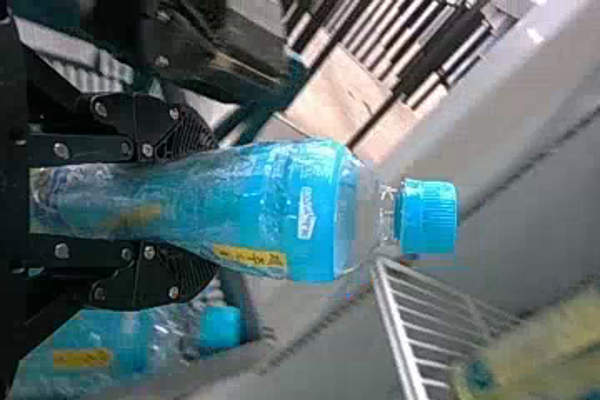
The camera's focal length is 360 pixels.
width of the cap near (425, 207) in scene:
2 centimetres
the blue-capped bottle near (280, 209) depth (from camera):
13 centimetres
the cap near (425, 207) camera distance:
14 centimetres
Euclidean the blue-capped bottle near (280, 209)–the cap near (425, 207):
6 centimetres
